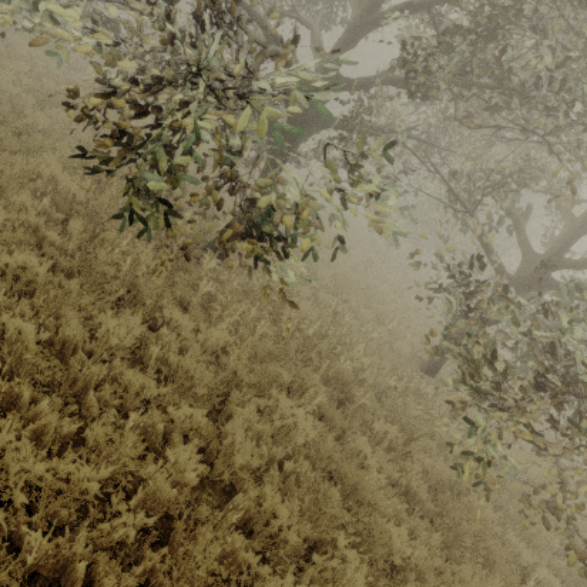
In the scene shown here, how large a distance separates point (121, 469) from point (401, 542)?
3.43 m

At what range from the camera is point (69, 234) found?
6.71 metres

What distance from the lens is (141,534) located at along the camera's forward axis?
4189 millimetres

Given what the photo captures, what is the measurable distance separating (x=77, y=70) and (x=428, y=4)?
13878mm

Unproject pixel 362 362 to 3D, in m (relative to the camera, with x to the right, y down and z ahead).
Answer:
(1.25, 1.22, 8.96)

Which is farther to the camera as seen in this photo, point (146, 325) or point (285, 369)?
point (285, 369)

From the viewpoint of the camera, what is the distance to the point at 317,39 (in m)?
8.61

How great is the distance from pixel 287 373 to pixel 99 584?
13.3 ft

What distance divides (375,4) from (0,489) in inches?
346

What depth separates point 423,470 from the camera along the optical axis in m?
8.16

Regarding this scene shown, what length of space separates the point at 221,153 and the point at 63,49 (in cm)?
413

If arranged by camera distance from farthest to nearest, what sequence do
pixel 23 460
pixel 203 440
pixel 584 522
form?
1. pixel 584 522
2. pixel 203 440
3. pixel 23 460

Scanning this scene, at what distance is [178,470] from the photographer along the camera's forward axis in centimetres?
457

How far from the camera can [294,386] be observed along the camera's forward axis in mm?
6703

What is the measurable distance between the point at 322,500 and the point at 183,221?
5719 millimetres

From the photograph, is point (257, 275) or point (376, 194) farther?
point (257, 275)

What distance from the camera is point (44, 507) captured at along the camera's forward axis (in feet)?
11.9

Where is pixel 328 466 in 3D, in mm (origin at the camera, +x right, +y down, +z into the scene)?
(404, 2142, 6209)

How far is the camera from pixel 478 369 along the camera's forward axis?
649cm

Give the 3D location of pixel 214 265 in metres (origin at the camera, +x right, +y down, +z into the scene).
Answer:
(-1.49, -0.55, 8.33)

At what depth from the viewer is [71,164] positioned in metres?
8.02

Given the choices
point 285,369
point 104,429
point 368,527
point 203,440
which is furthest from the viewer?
point 285,369

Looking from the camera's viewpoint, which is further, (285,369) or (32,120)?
(32,120)
